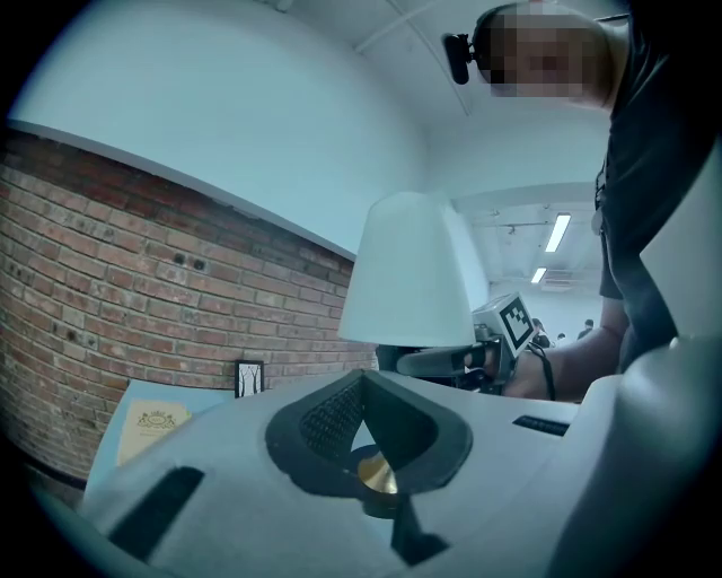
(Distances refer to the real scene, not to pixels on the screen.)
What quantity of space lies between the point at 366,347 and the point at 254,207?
0.95 meters

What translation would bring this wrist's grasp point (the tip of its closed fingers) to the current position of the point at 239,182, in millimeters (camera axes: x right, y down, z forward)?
(-385, -378, 309)

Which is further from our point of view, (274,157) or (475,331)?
(274,157)

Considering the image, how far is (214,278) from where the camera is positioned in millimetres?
496

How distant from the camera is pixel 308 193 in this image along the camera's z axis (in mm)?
594

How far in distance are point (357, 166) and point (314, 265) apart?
1.809 ft

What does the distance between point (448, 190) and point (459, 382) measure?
4.882 feet

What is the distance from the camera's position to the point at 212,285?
49.1 centimetres

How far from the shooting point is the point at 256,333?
604mm

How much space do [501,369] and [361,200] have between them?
840mm

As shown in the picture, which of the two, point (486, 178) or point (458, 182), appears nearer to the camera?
point (486, 178)

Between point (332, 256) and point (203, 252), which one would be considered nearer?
point (203, 252)

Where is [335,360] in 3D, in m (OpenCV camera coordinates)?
(-0.135, 0.411, 0.887)

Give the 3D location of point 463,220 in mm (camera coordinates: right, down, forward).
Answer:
(1567, -997, 2276)

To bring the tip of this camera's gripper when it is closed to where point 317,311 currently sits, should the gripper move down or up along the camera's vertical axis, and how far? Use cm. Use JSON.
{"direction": "down", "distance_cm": 6.8}

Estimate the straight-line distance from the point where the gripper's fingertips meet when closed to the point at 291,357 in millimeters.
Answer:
730

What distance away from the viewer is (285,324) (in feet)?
2.28

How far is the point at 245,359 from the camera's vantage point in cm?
56.7

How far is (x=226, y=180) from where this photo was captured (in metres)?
0.39

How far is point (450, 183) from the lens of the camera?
119.0 centimetres

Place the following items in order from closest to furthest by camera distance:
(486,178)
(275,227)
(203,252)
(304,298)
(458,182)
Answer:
(203,252) < (275,227) < (304,298) < (486,178) < (458,182)

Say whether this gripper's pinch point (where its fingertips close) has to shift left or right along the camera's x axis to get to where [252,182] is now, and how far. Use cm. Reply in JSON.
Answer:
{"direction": "left", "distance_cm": 35.7}

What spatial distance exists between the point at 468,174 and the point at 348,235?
3.907 feet

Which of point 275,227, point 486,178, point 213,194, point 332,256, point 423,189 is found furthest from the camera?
point 423,189

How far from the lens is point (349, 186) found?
73.4 cm

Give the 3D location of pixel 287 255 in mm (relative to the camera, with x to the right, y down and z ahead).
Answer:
(-312, -130, 689)

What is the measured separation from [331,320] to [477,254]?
11.867ft
